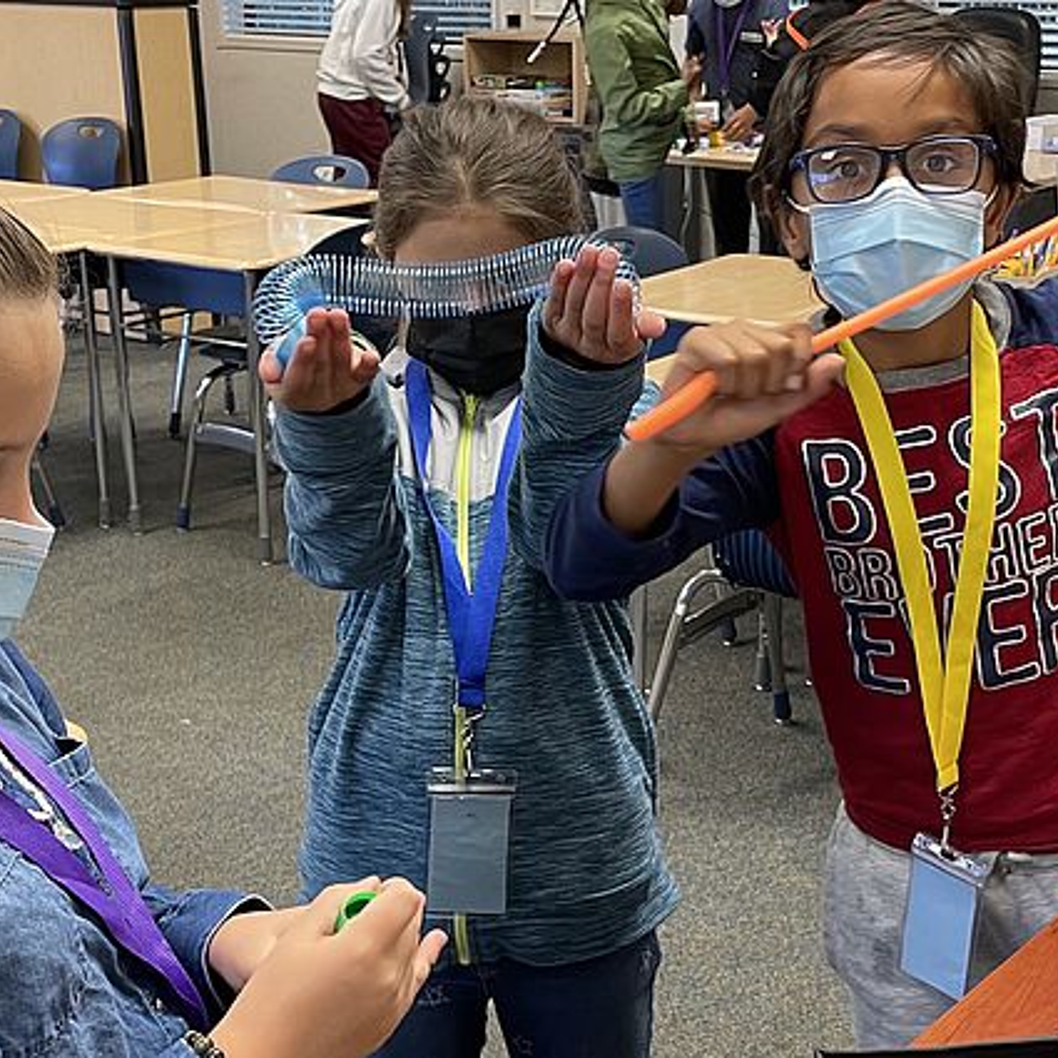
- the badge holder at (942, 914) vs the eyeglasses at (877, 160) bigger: The eyeglasses.
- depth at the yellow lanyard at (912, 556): 147 cm.
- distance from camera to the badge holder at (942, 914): 149 cm.
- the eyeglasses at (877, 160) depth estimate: 149 cm.
